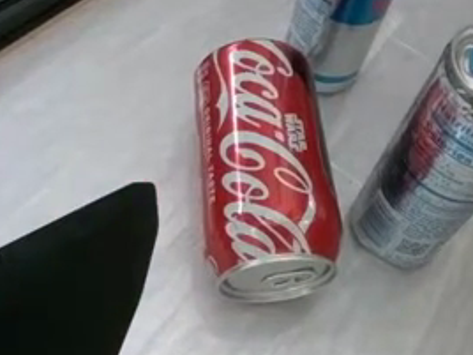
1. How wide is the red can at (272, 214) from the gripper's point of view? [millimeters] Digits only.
57
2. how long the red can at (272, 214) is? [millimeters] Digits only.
127
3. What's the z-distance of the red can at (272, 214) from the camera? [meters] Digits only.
0.239
